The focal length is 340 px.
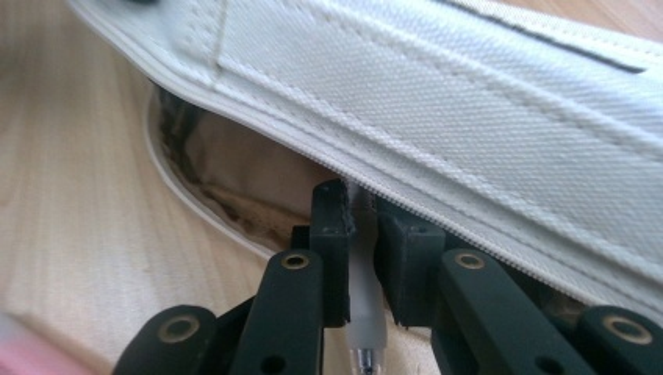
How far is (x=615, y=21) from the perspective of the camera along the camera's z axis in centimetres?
17.4

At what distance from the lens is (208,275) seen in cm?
12.7

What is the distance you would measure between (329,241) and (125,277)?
96 mm

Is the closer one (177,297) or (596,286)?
(596,286)

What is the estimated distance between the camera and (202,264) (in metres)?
0.129

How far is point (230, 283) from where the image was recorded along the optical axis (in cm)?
12.6

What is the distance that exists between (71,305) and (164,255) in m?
0.037

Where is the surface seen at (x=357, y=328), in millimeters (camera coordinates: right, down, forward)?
(7, 36, 87)

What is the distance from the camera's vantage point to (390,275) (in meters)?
0.081

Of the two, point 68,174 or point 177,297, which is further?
point 68,174

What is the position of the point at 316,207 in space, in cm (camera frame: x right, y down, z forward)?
(-0.3, 0.5, 8.8)

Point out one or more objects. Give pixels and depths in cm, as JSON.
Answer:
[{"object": "translucent pen", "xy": [365, 311], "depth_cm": 8.8}]

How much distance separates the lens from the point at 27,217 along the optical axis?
0.139 metres

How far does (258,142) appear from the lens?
0.144 metres

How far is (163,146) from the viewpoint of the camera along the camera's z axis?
136 mm

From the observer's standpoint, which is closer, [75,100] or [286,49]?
[286,49]

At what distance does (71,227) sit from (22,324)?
0.121 feet
